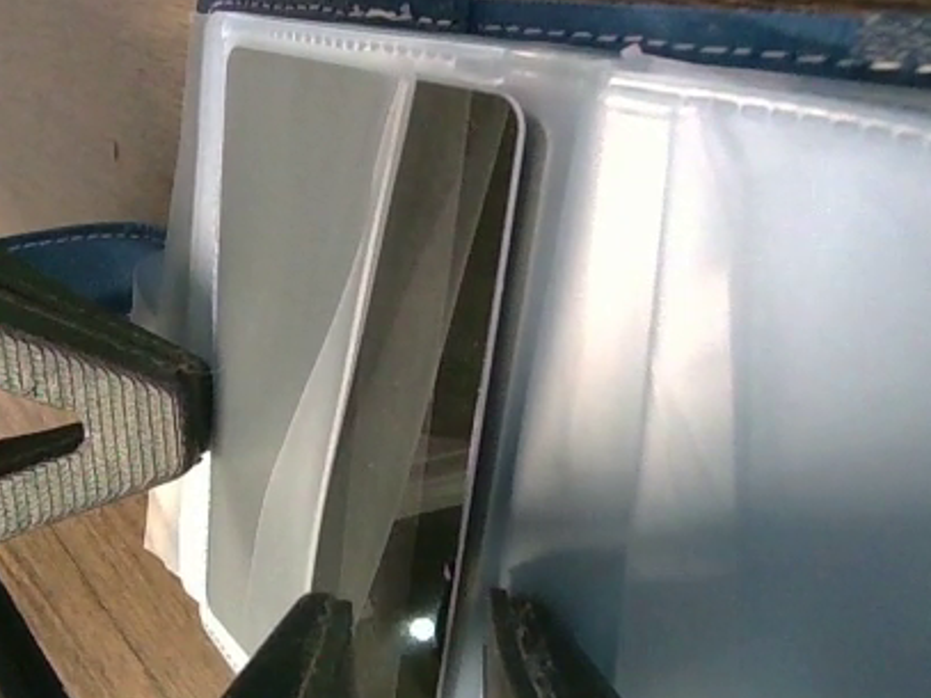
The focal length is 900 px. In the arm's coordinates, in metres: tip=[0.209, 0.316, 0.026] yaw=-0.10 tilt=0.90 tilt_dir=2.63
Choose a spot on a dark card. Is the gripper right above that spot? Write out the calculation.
Dark card: at (444, 465)
Going straight down, the gripper lands at: (445, 636)
Error right in the image ≈ 0.001 m
Error up in the image ≈ 0.020 m
Image right, in the arm's axes = (cos(yaw), sin(yaw)) = (cos(-0.10), sin(-0.10)) = (0.995, -0.100)
Image up, in the arm's axes = (-sin(yaw), cos(yaw)) = (0.100, 0.995)
Move = error right * image right + error up * image up = 0.001 * (0.995, -0.100) + 0.020 * (0.100, 0.995) = (0.003, 0.020) m
New position = tip + move = (0.209, 0.316) + (0.003, 0.020) = (0.212, 0.336) m
Distance to move = sqrt(0.003^2 + 0.020^2) = 0.02022 m
Lined up (within 0.02 m)? 0.02022 >= 0.02, so no
